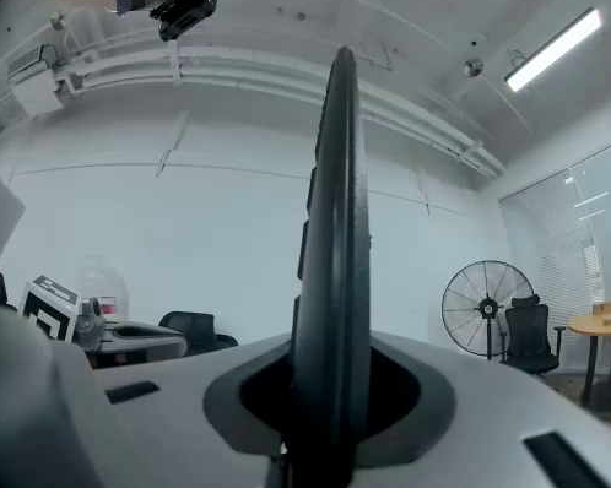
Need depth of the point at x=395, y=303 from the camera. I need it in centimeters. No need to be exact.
about 136 cm
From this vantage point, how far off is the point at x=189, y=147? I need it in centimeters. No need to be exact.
about 130 cm
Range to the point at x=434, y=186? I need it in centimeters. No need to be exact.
about 185 cm
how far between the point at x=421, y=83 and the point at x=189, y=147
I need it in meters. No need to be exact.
about 2.55 m
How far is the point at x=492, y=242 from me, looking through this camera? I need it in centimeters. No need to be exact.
about 184 cm
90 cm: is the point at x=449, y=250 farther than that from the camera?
yes
